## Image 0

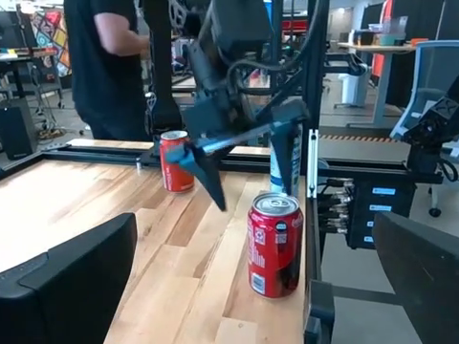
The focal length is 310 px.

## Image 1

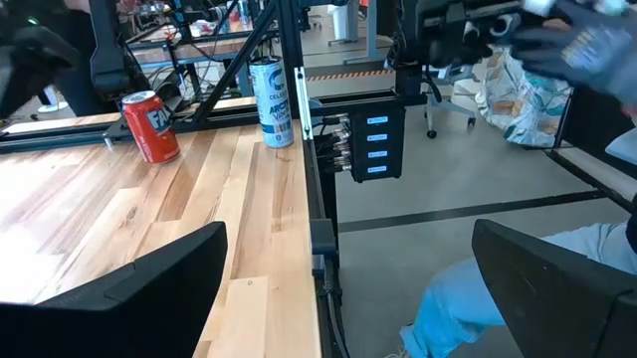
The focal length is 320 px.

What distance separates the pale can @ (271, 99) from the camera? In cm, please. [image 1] 56.0 cm.
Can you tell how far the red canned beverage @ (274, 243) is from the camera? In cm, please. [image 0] 35.5 cm.
